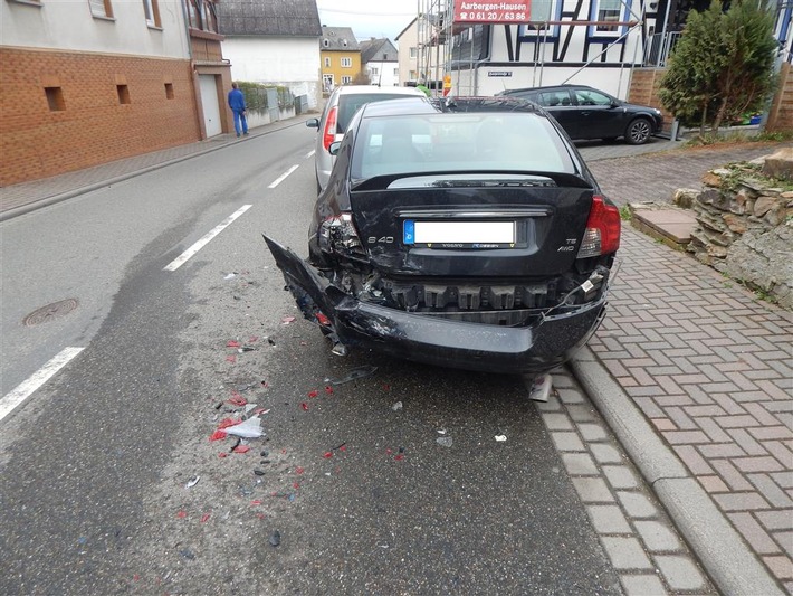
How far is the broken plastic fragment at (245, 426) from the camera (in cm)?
316.7
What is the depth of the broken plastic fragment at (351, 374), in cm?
367.8
